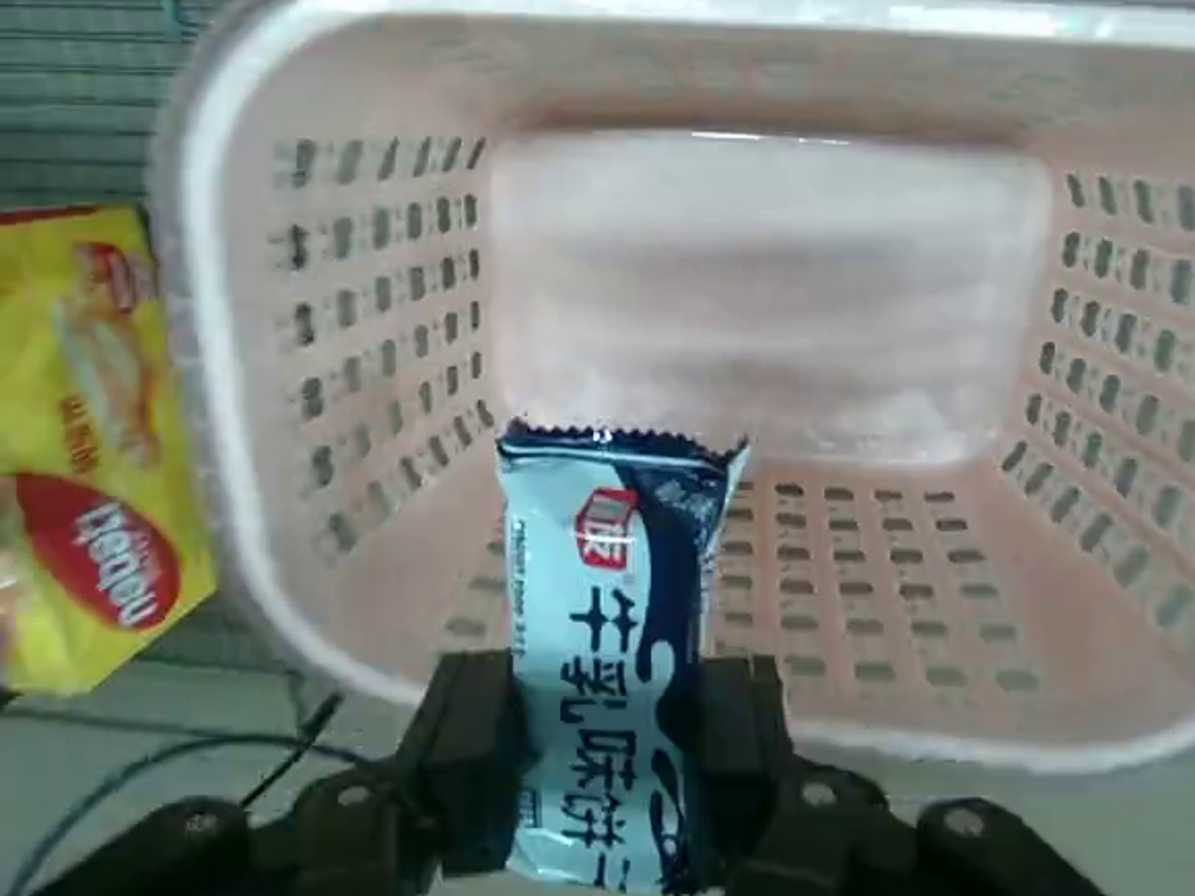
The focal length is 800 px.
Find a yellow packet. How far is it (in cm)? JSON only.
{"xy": [89, 456], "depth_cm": 34.2}
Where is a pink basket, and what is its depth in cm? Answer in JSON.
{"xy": [969, 456], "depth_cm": 36.0}
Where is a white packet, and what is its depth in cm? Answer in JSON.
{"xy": [602, 649], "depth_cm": 11.8}
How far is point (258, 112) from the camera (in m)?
0.18
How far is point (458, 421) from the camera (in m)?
0.34
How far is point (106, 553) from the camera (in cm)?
35.4
